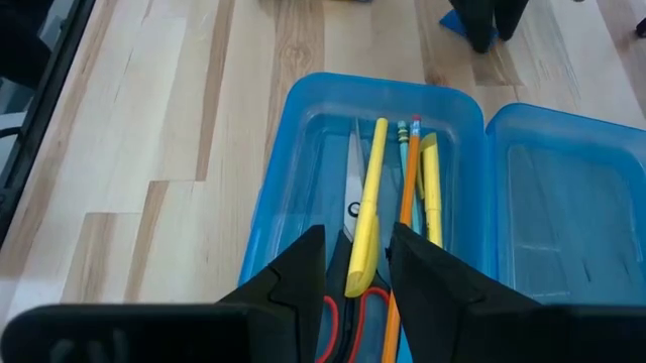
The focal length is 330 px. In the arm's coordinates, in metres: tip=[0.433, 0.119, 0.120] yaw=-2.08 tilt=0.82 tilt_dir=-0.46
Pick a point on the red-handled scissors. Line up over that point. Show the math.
Red-handled scissors: pixel (346, 308)
Where the gripper would land: (353, 286)
Gap right in the image ≈ -0.004 m
Gap up in the image ≈ -0.011 m
Image right, in the arm's axes = (cos(yaw), sin(yaw)) = (cos(-2.08), sin(-2.08)) = (-0.487, -0.873)
Image up, in the arm's axes = (-sin(yaw), cos(yaw)) = (0.873, -0.487)
Move = gap right · image right + gap up · image up = -0.004 · (-0.487, -0.873) + (-0.011) · (0.873, -0.487) = (-0.008, 0.009) m
Goal = tip + move = (0.433, 0.119) + (-0.008, 0.009) = (0.425, 0.128) m
Length of the move = √((-0.008)² + 0.009²) = 0.012 m
Lined up before moving (within 0.02 m)? 0.012 < 0.02, so yes
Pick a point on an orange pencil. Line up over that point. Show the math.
Orange pencil: pixel (391, 338)
Where the gripper would land: (353, 286)
Gap right in the image ≈ 0.022 m
Gap up in the image ≈ -0.028 m
Image right, in the arm's axes = (cos(yaw), sin(yaw)) = (cos(-2.08), sin(-2.08)) = (-0.487, -0.873)
Image up, in the arm's axes = (-sin(yaw), cos(yaw)) = (0.873, -0.487)
Move = gap right · image right + gap up · image up = 0.022 · (-0.487, -0.873) + (-0.028) · (0.873, -0.487) = (-0.035, -0.006) m
Goal = tip + move = (0.433, 0.119) + (-0.035, -0.006) = (0.398, 0.113) m
Length of the move = √((-0.035)² + (-0.006)²) = 0.036 m
Lined up before moving (within 0.02 m)? 0.036 ≥ 0.02, so no
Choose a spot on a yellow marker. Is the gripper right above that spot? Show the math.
Yellow marker: pixel (361, 268)
Where the gripper would land: (353, 286)
Gap right in the image ≈ 0.005 m
Gap up in the image ≈ 0.011 m
Image right, in the arm's axes = (cos(yaw), sin(yaw)) = (cos(-2.08), sin(-2.08)) = (-0.487, -0.873)
Image up, in the arm's axes = (-sin(yaw), cos(yaw)) = (0.873, -0.487)
Move = gap right · image right + gap up · image up = 0.005 · (-0.487, -0.873) + 0.011 · (0.873, -0.487) = (0.007, -0.010) m
Goal = tip + move = (0.433, 0.119) + (0.007, -0.010) = (0.440, 0.109) m
Length of the move = √(0.007² + (-0.010)²) = 0.012 m
Lined up (within 0.02 m)? 0.012 < 0.02, so yes
